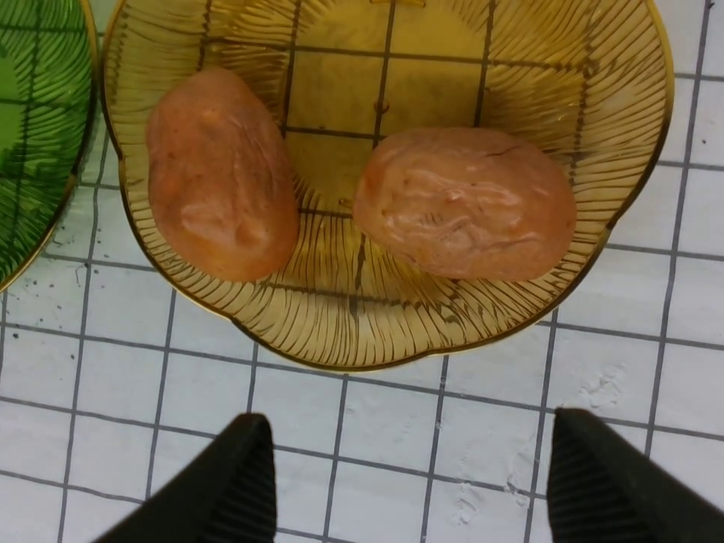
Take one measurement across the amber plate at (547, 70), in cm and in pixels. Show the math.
True size ~ 23.1 cm
Edges: (121, 185), (642, 185)
Size in the image = 642 - 121 = 521 px
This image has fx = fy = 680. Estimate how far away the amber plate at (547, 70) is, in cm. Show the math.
Distance from the camera = focal length * true size / size in the image = 680 * 23.1 / 521 = 30.1 cm
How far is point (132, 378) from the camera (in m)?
0.359
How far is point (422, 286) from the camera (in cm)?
33.0
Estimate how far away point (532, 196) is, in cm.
26.9
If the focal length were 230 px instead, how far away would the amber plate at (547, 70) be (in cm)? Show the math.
Distance from the camera = focal length * true size / size in the image = 230 * 23.1 / 521 = 10.2 cm
